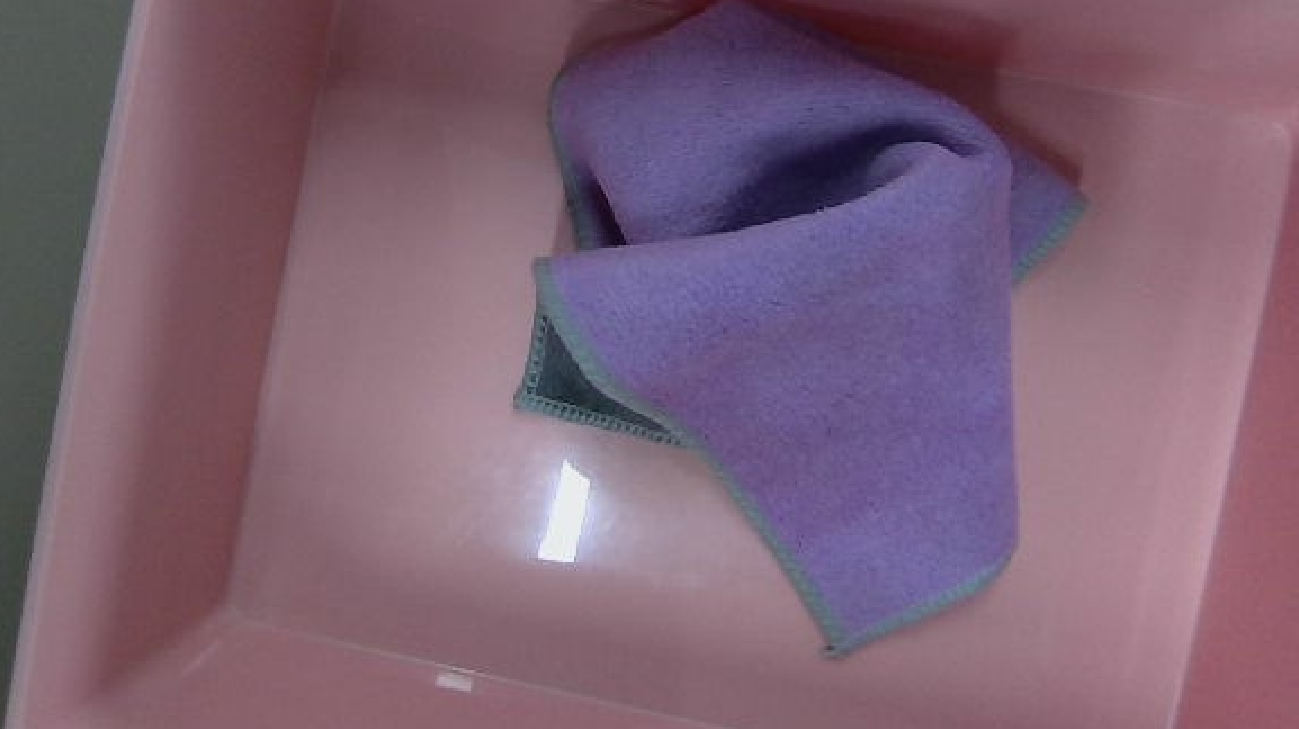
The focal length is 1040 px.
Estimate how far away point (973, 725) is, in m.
0.323
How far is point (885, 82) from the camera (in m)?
0.272
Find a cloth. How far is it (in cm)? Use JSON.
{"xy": [804, 361], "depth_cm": 27.4}
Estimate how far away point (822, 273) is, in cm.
25.7
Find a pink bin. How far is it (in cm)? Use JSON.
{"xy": [199, 271], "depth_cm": 28.6}
